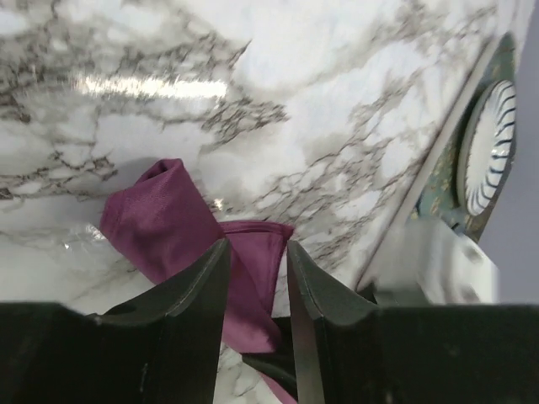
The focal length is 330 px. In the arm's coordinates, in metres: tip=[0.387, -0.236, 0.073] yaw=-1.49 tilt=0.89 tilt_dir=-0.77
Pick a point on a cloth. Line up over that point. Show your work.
Cloth: at (160, 222)
Where the gripper would land: (189, 212)
Offset right in the image ≈ -0.018 m
Offset up in the image ≈ -0.001 m
Image right, in the arm's axes = (cos(yaw), sin(yaw)) = (cos(-1.49), sin(-1.49)) = (0.081, -0.997)
Image up, in the arm's axes = (-sin(yaw), cos(yaw)) = (0.997, 0.081)
Move = offset right × image right + offset up × image up = -0.018 × (0.081, -0.997) + (-0.001) × (0.997, 0.081) = (-0.002, 0.018) m
Target = tip + move = (0.387, -0.236) + (-0.002, 0.018) = (0.385, -0.218) m
Length of the move = √((-0.002)² + 0.018²) = 0.018 m
Lined up before the move (within 0.02 m)? 0.018 < 0.02, so yes
